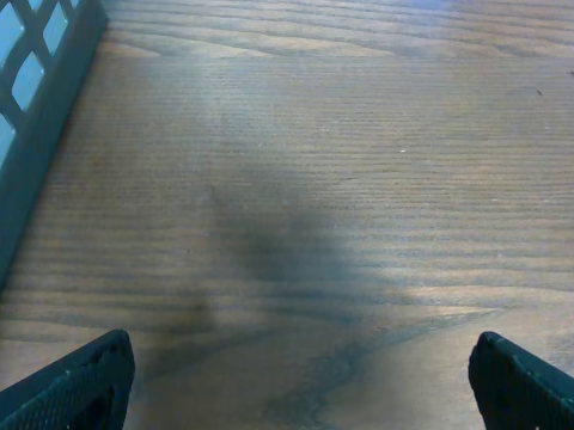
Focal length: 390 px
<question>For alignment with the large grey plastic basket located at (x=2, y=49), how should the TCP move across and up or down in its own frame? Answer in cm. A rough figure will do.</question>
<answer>Shift 11 cm left and 6 cm up.</answer>
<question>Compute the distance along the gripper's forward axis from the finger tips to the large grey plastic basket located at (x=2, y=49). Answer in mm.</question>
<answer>Around 88 mm forward.</answer>
